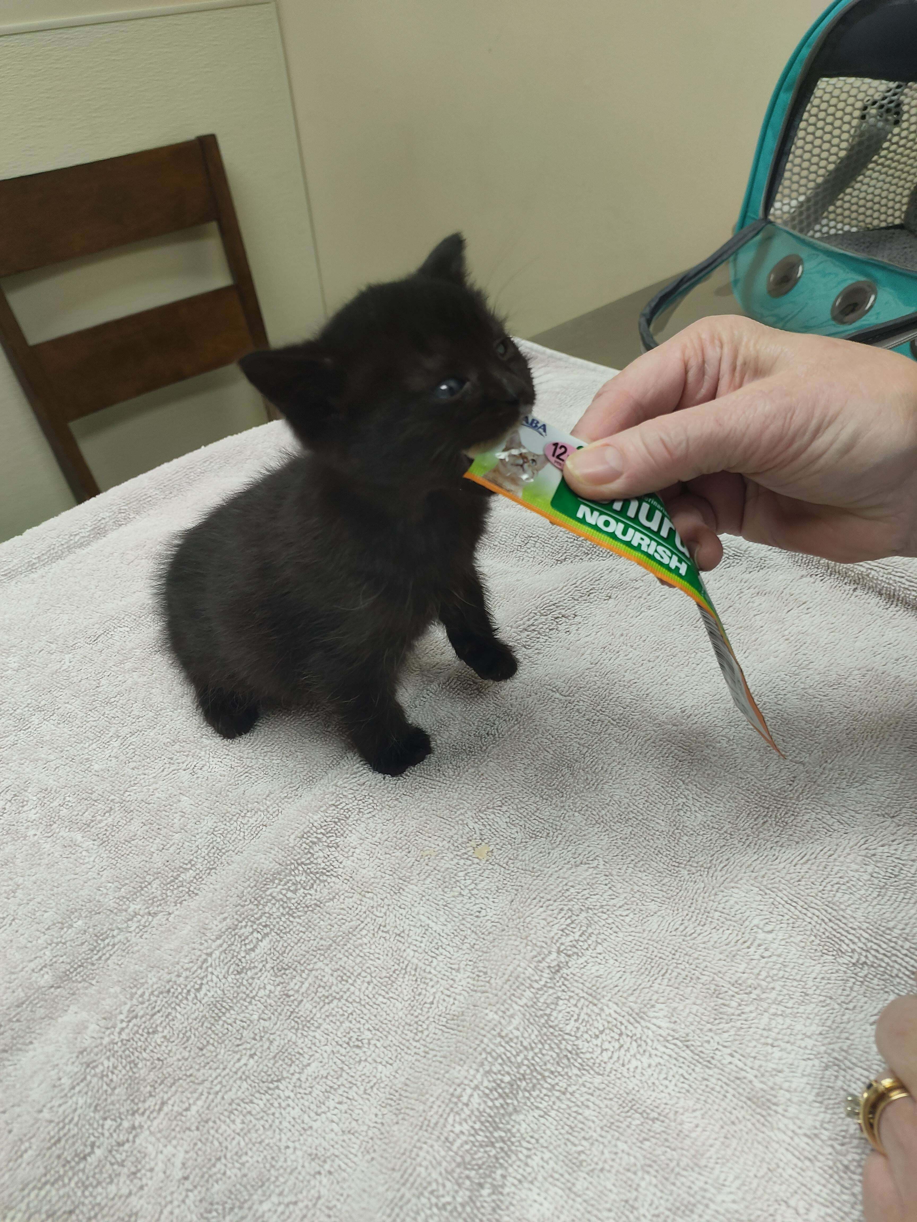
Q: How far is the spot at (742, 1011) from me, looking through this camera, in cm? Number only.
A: 31.3
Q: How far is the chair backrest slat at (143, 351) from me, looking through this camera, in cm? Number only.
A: 70.5
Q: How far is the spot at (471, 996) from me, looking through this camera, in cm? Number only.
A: 32.5
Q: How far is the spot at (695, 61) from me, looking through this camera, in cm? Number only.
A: 61.3
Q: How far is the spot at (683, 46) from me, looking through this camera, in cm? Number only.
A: 60.9
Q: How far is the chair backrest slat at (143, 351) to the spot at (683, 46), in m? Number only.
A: 0.448
